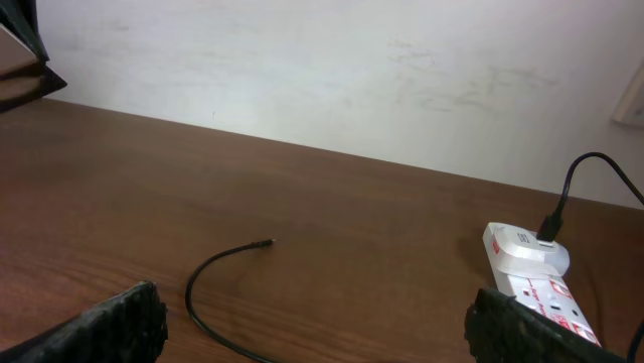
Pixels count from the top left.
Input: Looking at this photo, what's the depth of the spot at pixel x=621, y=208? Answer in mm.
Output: 564
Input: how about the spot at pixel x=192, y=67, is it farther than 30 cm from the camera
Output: Yes
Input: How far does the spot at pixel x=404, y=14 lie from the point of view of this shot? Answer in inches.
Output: 20.2
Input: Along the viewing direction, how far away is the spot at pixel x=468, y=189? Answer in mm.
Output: 563
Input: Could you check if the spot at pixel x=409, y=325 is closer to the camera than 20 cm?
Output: No
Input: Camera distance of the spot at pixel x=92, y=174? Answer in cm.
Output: 47.3
